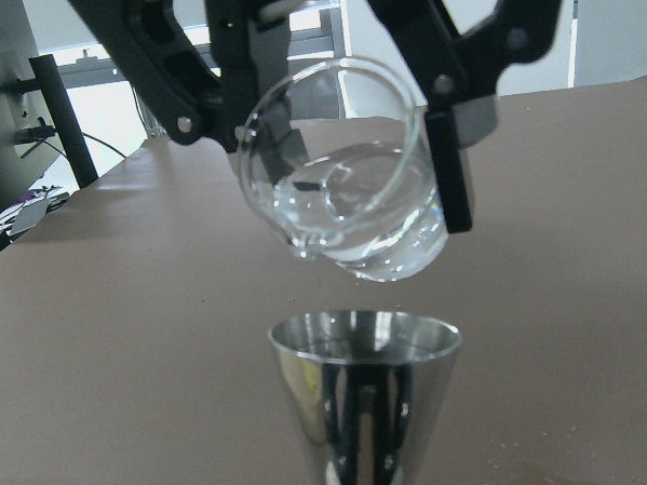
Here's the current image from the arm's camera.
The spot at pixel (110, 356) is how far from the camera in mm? 444 millimeters.
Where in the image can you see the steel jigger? (363, 387)
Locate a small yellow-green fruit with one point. This image doesn't seem to have a small yellow-green fruit in it.
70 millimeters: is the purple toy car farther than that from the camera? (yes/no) No purple toy car in view, so I can't say.
